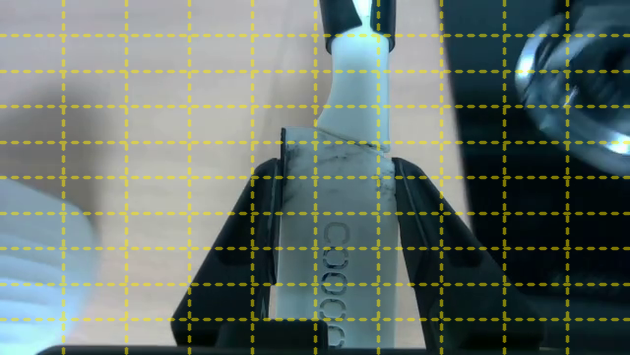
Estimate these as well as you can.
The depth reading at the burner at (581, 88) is 310 millimeters.
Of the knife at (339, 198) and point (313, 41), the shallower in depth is the knife at (339, 198).
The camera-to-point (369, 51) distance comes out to 129 millimeters.
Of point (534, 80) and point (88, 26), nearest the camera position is point (534, 80).
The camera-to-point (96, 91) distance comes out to 395 millimeters.
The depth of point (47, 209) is 268 millimeters.
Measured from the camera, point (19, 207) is 242 millimeters away.
